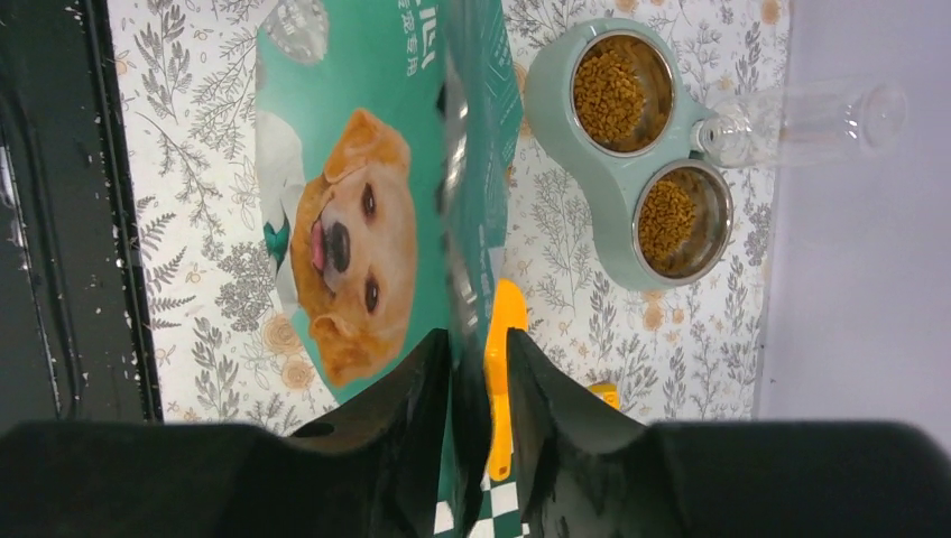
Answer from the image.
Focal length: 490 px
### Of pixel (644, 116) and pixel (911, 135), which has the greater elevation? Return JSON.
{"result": "pixel (911, 135)"}

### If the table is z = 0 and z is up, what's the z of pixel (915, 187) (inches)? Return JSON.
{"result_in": 5.6}

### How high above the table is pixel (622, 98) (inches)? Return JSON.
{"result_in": 1.2}

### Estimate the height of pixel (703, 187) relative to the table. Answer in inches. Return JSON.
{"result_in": 1.5}

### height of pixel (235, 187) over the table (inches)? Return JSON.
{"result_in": 0.0}

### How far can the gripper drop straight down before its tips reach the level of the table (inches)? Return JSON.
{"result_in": 13.1}

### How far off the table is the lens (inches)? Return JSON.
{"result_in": 18.5}

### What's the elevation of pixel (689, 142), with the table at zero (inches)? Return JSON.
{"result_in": 2.0}

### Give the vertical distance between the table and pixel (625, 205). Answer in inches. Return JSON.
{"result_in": 2.1}

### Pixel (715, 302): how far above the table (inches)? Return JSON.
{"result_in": 0.0}

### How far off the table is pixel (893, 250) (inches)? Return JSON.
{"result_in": 5.1}

